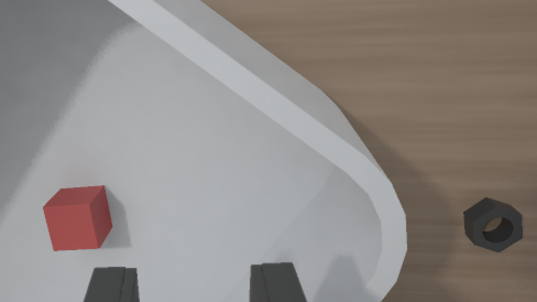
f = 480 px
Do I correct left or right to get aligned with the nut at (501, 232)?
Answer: right
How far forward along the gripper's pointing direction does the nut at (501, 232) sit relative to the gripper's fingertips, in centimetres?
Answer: 8.3
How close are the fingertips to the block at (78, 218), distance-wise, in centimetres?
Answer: 10.3
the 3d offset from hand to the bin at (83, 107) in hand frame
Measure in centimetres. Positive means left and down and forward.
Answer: [+4.7, -0.8, +11.2]
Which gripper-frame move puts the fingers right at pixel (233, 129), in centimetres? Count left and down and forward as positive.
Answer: [-1.9, -0.1, +10.2]
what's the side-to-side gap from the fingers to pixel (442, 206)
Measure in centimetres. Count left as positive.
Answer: -11.2
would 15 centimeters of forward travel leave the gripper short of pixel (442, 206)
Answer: Nope.
